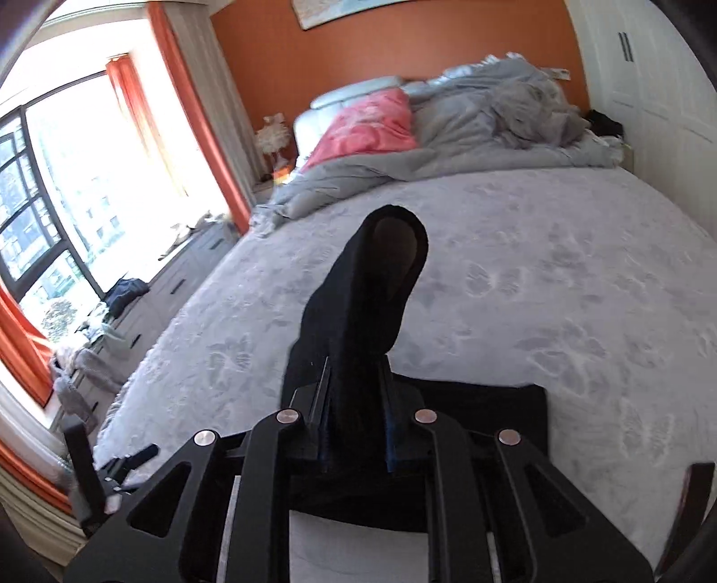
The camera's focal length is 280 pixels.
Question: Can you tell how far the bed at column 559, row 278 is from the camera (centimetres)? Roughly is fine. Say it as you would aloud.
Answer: Forty-two centimetres.

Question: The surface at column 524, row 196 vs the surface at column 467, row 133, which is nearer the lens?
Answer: The surface at column 524, row 196.

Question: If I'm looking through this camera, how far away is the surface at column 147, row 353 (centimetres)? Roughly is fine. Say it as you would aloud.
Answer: One hundred twenty-one centimetres.

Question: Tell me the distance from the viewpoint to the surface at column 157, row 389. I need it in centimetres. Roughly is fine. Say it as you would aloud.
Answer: Forty-nine centimetres.

